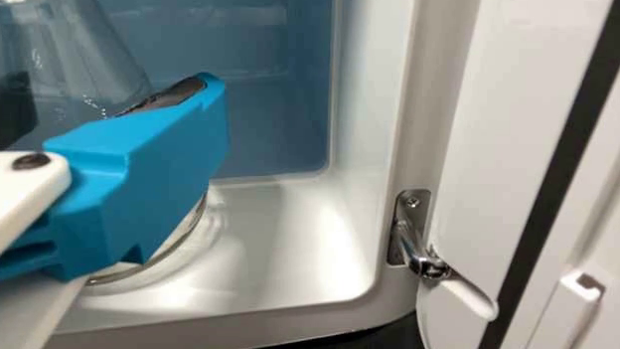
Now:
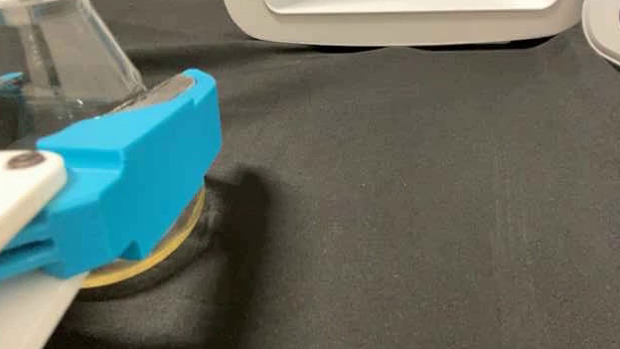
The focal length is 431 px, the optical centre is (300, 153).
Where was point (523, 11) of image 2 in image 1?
[320, 303]
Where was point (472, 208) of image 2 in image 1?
out of view
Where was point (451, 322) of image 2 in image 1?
out of view
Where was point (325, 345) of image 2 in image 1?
out of view
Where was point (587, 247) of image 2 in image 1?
out of view
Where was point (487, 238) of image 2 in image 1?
out of view
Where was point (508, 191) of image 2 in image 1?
out of view
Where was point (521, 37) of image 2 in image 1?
[329, 333]
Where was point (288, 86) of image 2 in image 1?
out of view
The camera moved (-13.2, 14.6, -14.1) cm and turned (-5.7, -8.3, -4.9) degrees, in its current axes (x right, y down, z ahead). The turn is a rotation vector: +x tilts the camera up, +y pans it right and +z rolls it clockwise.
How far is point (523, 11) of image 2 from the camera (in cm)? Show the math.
Match in image 1: (320, 303)
Lens distortion: small
Corrected for the turn = (320, 303) rotated by (5.7, 8.3, 4.9) degrees = (371, 262)
Shift in y = 262 - 11 = 251 px
Pixels from centre = 262 - 153 = 109 px
Depth = (focal length * move down - pixels from centre * move ahead) / shift = (431 * 14.6 - 109 * (-14.1)) / 251 = (6292.6 - (-1536.9)) / 251 = 7829.5 / 251 = 31.2 cm
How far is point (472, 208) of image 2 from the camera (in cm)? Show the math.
Match in image 1: out of view, so can't triangulate
Estimated depth ≈ 19.5 cm
